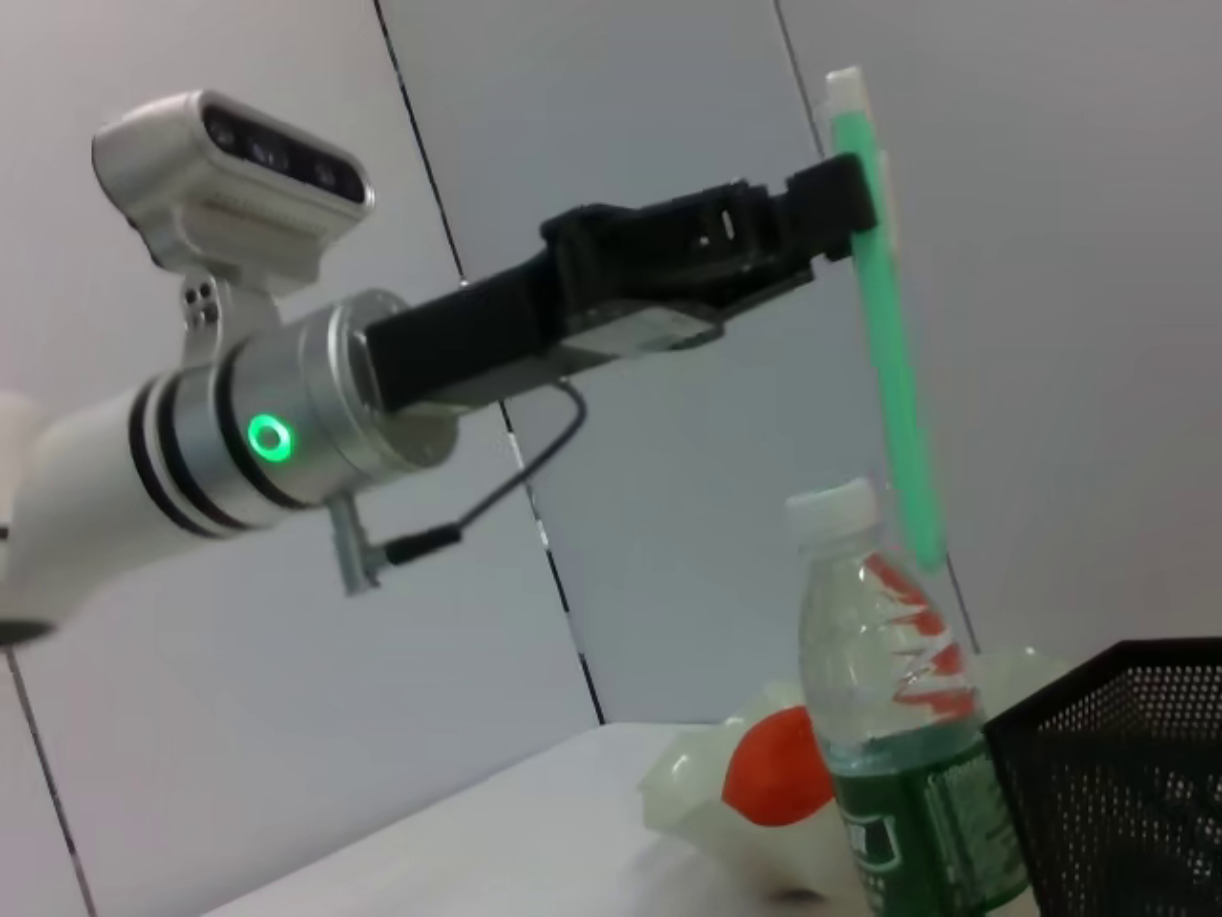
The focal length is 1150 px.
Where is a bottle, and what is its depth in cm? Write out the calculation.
Position in the image: (892, 705)
Opposite edges: (815, 730), (972, 687)
Apparent span = √((972 − 815)² + (730 − 687)²) = 163 px
Actual span ≈ 5.5 cm
Distance = focal length × actual span ÷ apparent span = 1150 × 5.5 ÷ 163 = 38.8 cm
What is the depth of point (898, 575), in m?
0.403
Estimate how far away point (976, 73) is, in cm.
57.8
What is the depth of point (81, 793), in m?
0.783
